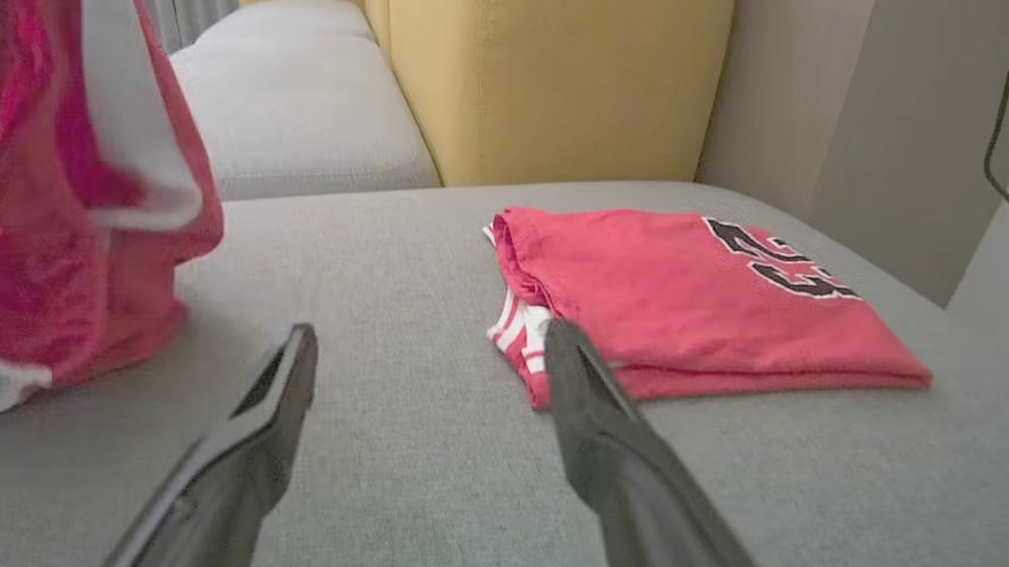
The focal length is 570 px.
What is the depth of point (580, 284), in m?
0.334
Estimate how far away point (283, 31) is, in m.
1.610
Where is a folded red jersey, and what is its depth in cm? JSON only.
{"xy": [695, 301], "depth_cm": 32.5}
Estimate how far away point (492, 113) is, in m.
0.669
